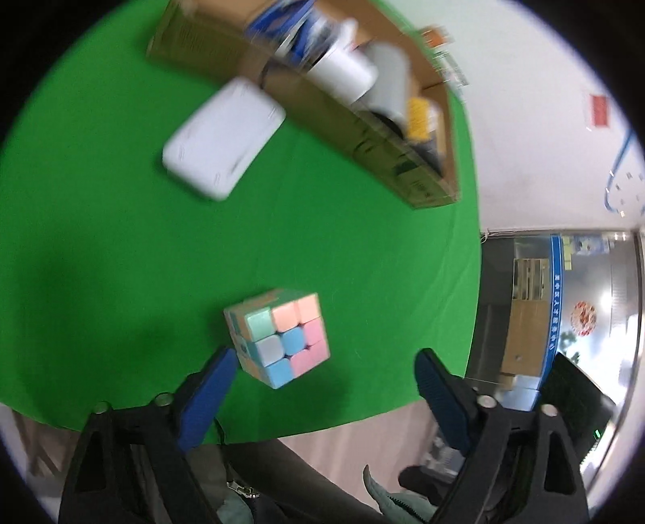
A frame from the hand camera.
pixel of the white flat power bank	(224, 139)
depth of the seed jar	Can't see any seed jar.
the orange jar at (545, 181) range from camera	Can't see any orange jar.
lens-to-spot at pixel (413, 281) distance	14.1 in.
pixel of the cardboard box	(355, 133)
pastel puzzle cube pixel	(278, 336)
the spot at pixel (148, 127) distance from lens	5.3 in.
